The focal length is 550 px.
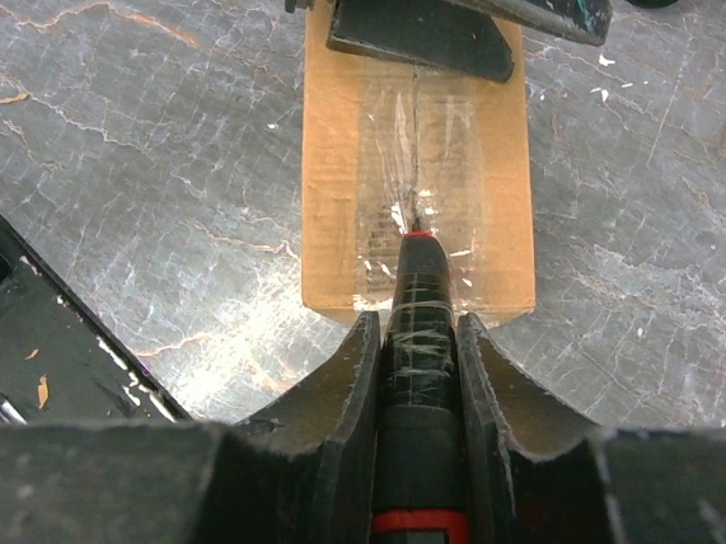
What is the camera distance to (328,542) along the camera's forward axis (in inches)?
2.63

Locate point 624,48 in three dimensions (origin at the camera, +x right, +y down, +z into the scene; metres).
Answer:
(0.179, -0.153, 0.353)

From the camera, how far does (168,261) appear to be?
1.179 ft

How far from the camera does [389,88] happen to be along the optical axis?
0.236 metres

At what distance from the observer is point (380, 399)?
0.393ft

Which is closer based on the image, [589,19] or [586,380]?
[589,19]

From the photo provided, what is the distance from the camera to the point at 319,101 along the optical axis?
0.786ft

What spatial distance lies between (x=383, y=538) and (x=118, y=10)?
16.11 inches

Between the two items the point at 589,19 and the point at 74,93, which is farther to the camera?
the point at 74,93

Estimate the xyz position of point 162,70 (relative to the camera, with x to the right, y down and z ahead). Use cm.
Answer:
(-13.3, -13.5, 38.2)

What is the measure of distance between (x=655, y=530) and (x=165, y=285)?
35.5cm

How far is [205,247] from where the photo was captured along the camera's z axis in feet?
1.176

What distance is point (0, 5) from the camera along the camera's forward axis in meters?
0.401

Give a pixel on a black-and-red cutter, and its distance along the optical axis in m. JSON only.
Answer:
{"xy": [417, 337], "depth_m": 0.129}

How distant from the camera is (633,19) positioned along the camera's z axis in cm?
35.6

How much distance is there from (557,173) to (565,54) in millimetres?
86

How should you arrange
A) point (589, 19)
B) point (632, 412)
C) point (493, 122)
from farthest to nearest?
point (632, 412)
point (493, 122)
point (589, 19)

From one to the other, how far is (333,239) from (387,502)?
0.142 m
